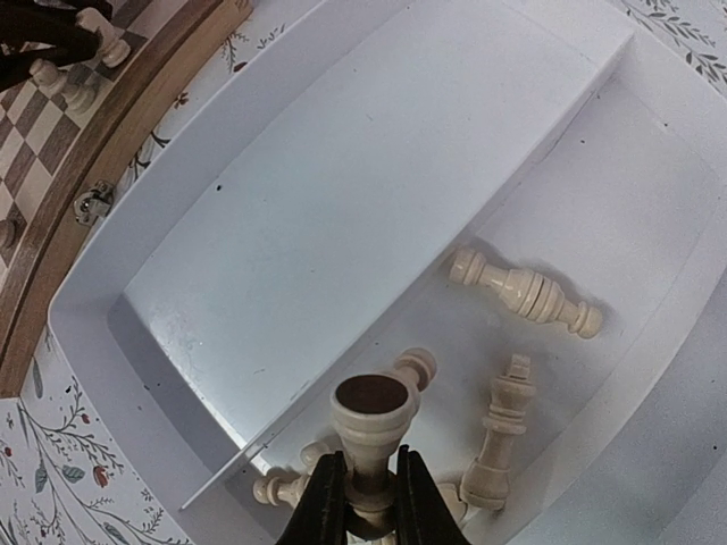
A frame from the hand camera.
the point at (347, 45) to the point at (394, 269) dist (mm): 108
the point at (66, 198) depth (mm): 154
distance camera to the point at (347, 45) (mm): 161
the point at (95, 136) depth (from camera) (mm): 157
the point at (193, 328) depth (from camera) (mm): 155
measured depth of the point at (310, 270) (mm): 150
